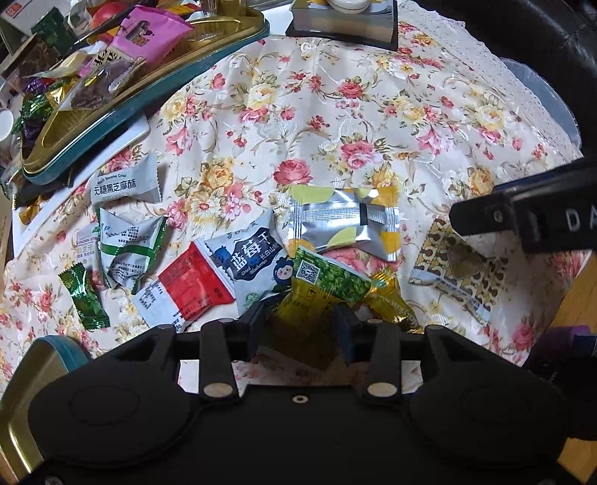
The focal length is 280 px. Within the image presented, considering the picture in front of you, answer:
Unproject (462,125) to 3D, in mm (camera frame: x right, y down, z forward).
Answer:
(151, -110, 212)

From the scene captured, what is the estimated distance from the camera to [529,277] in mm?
173

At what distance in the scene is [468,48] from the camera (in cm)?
23.8

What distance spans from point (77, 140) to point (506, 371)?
31.0 cm

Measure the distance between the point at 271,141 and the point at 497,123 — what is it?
221 millimetres

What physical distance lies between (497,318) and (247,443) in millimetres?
202

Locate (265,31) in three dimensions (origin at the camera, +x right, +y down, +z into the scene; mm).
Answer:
(-37, -219, 226)

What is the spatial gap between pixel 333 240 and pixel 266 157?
0.270 feet

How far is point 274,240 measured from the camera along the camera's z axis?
0.571 feet

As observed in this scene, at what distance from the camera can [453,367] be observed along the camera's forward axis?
0.206ft

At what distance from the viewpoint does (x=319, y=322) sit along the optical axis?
161 millimetres

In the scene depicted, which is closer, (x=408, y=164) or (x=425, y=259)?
(x=425, y=259)

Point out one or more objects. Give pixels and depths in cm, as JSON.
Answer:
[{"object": "red packet", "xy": [190, 284], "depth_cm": 17.9}, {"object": "blue-and-white blueberry packet", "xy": [253, 261], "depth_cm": 16.9}, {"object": "silver-and-yellow packet", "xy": [347, 223], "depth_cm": 17.7}, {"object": "pink packet", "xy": [149, 33], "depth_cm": 18.3}, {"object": "teal tin tray", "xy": [122, 115], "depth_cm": 19.4}, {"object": "green-and-yellow packet", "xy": [324, 284], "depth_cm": 16.2}]

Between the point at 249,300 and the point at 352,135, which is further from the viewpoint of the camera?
the point at 352,135

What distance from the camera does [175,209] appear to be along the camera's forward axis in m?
0.20

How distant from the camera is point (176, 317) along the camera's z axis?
17.1cm

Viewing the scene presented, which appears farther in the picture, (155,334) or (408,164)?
(408,164)

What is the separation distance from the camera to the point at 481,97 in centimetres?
20.8
